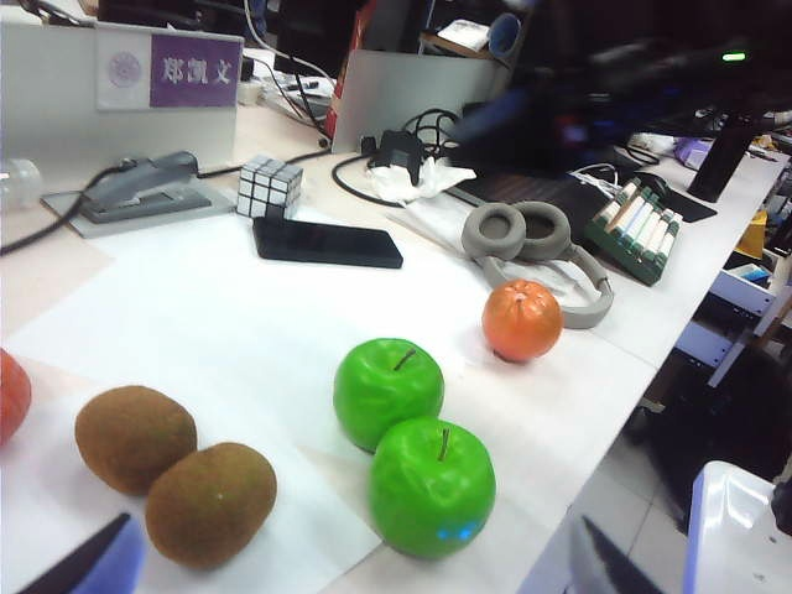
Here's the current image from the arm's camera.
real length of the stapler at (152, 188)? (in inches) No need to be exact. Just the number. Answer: 4
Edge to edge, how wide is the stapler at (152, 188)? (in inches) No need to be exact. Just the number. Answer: 2
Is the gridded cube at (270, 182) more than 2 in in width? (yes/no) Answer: Yes.
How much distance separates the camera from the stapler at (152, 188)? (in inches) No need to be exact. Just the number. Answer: 24
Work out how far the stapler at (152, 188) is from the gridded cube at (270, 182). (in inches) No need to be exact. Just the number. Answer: 5
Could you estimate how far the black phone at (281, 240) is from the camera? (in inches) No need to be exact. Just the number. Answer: 24
